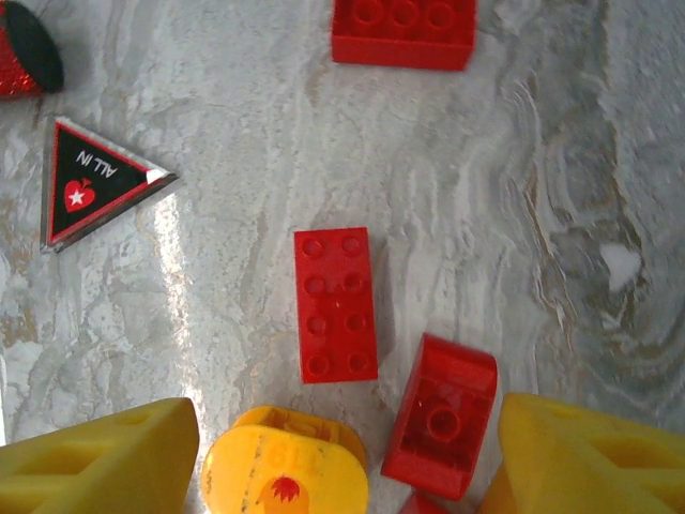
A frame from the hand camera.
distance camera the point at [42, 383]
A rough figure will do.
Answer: The point at [42, 383] sits about 19 cm away.
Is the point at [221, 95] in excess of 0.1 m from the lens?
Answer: yep
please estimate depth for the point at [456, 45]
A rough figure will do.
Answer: Somewhere near 18 cm.
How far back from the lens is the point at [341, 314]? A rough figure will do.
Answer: Depth: 17 cm.
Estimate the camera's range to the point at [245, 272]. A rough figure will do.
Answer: About 19 cm from the camera.
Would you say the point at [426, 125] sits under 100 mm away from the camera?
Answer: nope
